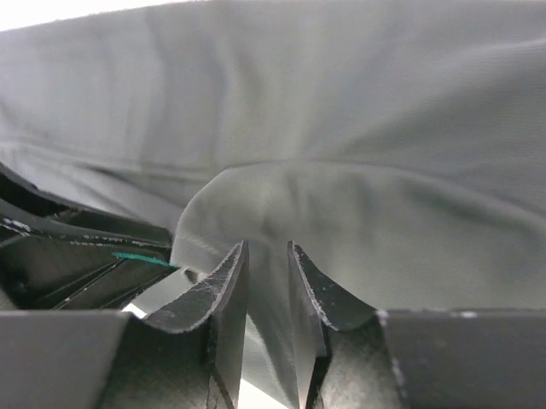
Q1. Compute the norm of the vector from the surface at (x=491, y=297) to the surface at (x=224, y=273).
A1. 11.2 cm

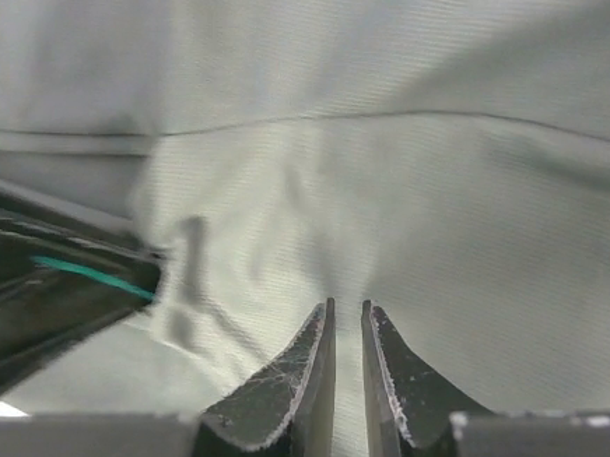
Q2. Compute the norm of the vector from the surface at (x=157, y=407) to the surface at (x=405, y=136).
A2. 14.0 cm

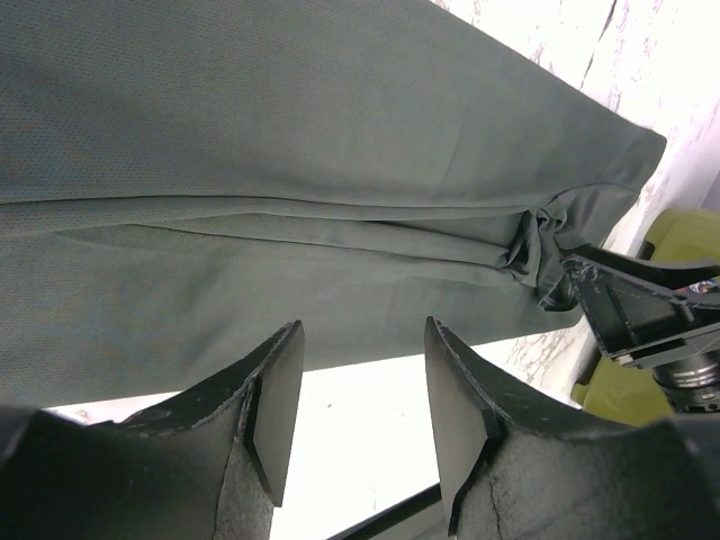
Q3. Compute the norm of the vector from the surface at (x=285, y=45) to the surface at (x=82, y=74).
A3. 8.1 cm

